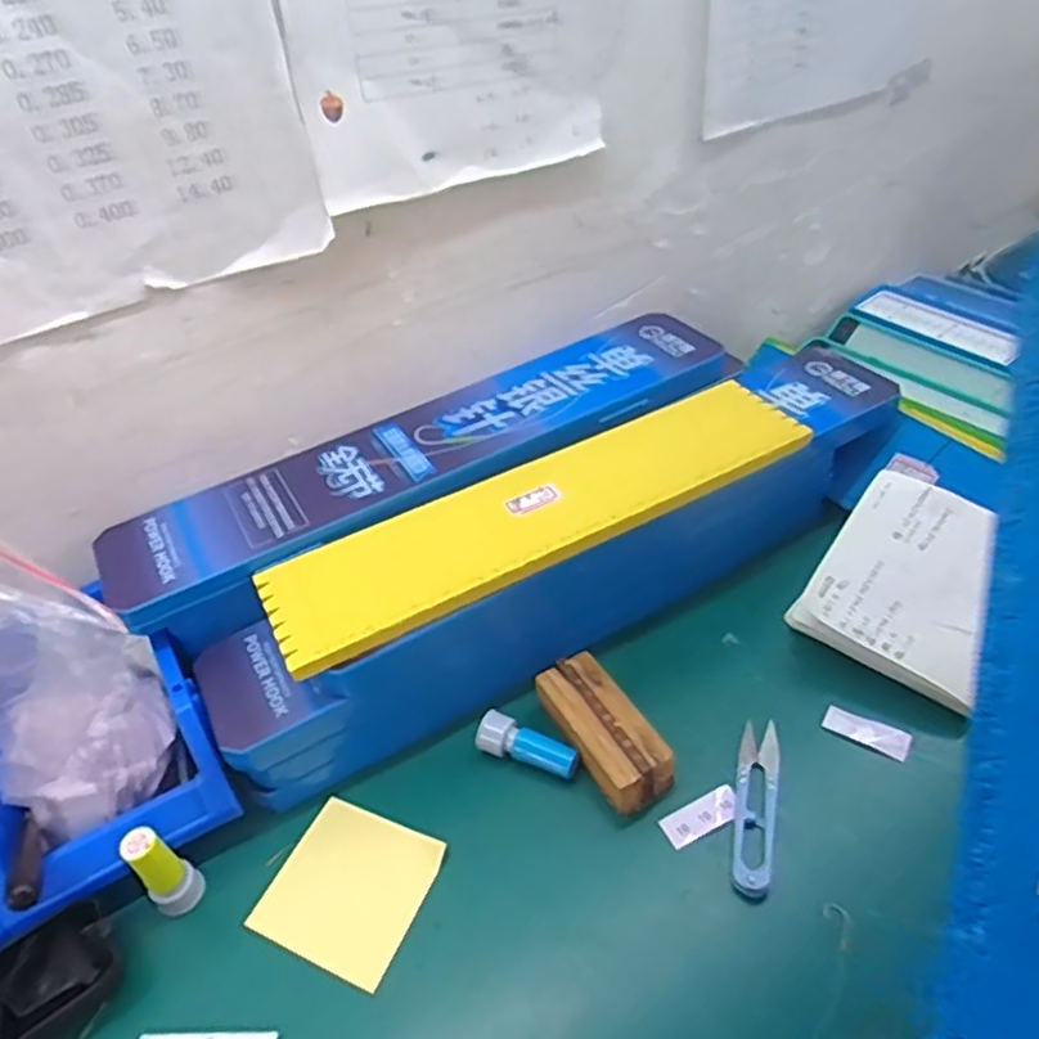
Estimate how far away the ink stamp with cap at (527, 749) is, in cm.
46.0
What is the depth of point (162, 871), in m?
0.394
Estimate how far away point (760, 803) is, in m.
0.427
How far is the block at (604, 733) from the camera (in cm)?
46.1
